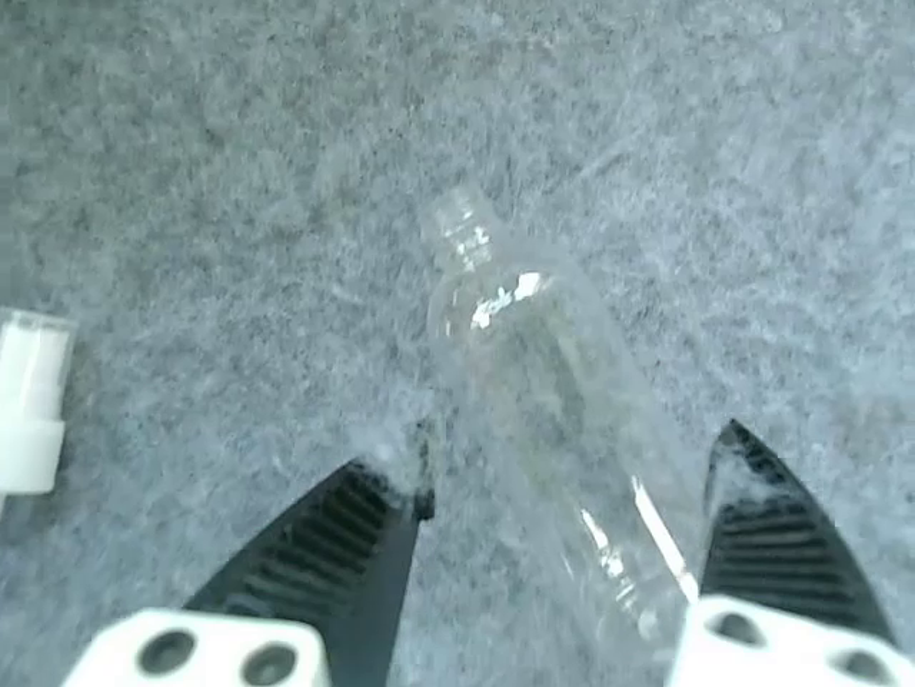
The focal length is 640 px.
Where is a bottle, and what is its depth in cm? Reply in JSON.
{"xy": [529, 344], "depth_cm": 17.4}
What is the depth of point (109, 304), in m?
0.17
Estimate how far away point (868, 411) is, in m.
0.18
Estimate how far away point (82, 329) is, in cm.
16.8
